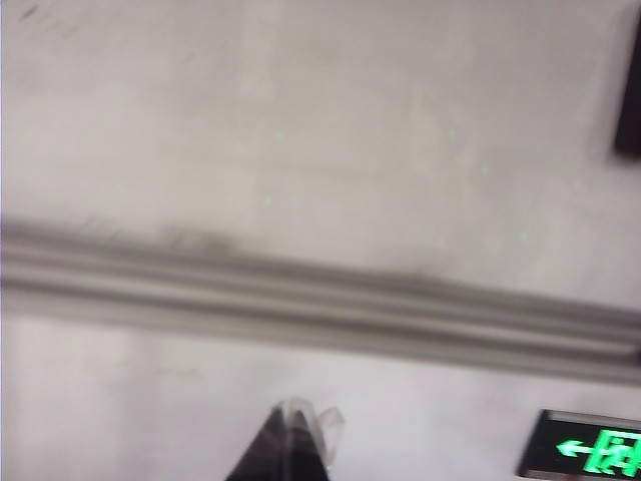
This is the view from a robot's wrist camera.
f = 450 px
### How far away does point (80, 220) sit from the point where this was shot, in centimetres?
about 39.9 centimetres

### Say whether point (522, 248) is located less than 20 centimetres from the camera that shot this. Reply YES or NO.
NO

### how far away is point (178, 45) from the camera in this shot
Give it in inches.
about 13.9 inches

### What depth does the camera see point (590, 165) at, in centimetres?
about 40.9 centimetres

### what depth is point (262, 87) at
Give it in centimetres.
about 36.8 centimetres

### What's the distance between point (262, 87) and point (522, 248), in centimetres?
about 28.0 centimetres

